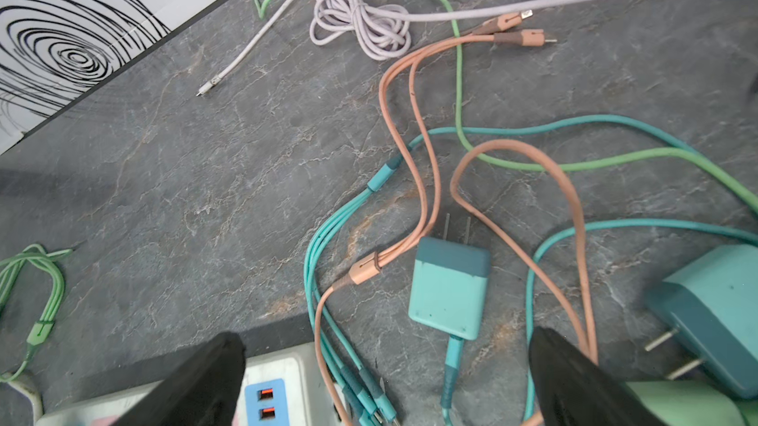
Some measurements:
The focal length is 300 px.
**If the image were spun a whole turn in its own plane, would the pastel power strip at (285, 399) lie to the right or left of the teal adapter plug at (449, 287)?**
Left

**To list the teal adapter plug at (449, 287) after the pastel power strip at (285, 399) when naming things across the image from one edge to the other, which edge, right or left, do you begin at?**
Left

